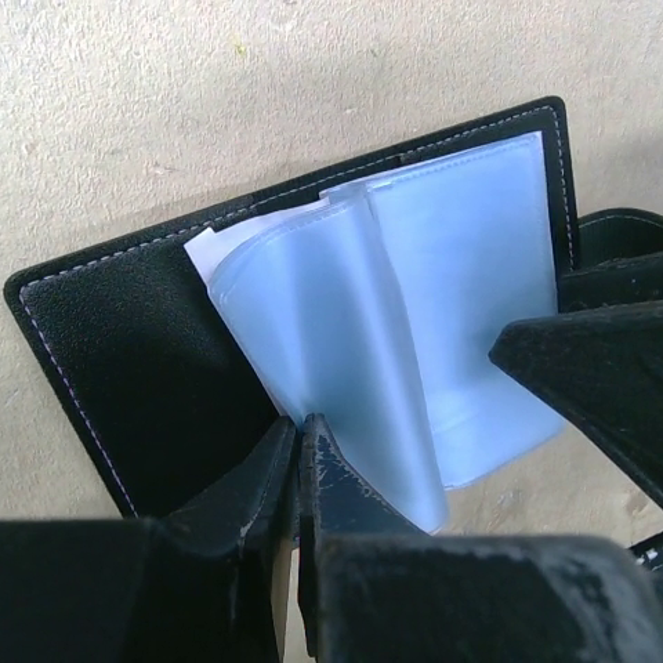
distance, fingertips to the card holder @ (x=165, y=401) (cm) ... 3.7
